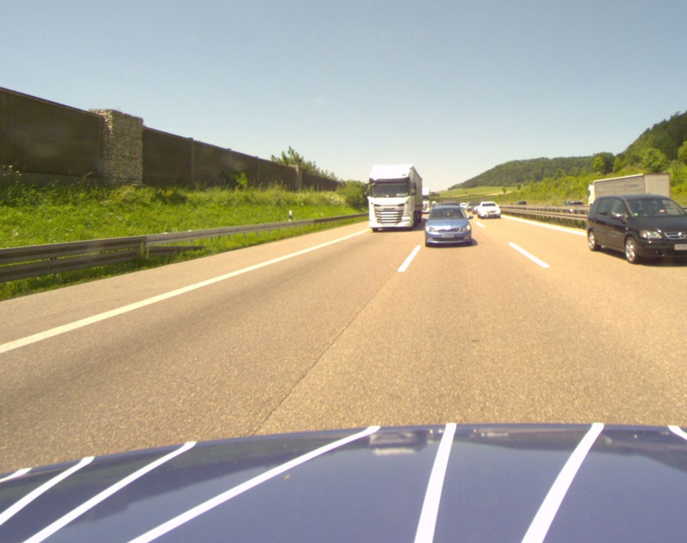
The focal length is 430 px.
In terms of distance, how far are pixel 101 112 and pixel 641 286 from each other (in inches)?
891

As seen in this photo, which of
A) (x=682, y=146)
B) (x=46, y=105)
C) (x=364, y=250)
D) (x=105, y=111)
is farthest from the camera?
(x=682, y=146)

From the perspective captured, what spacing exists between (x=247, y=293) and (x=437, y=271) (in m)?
4.18

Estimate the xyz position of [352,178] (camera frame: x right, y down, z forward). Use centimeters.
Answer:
(229, -1660, 7831)

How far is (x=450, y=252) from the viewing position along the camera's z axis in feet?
46.4

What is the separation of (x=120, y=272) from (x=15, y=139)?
8677mm

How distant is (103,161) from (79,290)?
499 inches

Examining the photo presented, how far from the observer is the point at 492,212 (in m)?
37.9

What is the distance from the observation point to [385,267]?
1179cm

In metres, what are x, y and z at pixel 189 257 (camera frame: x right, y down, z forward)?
(-4.63, -0.60, 15.74)

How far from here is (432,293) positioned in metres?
8.01

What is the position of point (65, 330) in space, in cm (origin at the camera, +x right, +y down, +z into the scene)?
(-381, 75, 771)

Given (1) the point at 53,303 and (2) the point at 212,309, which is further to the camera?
(1) the point at 53,303

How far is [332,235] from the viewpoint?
83.6 feet

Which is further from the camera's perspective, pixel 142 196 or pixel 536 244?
pixel 142 196

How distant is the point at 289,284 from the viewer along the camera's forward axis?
33.1ft

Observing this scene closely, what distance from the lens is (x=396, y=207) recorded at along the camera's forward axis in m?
24.4

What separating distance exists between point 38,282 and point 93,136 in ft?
41.3

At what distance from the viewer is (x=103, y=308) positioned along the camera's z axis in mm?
9112

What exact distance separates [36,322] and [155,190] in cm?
1604

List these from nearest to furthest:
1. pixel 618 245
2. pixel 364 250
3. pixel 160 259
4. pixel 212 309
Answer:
pixel 212 309, pixel 618 245, pixel 160 259, pixel 364 250

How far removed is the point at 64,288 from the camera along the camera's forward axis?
11.3 meters

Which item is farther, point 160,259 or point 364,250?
point 364,250
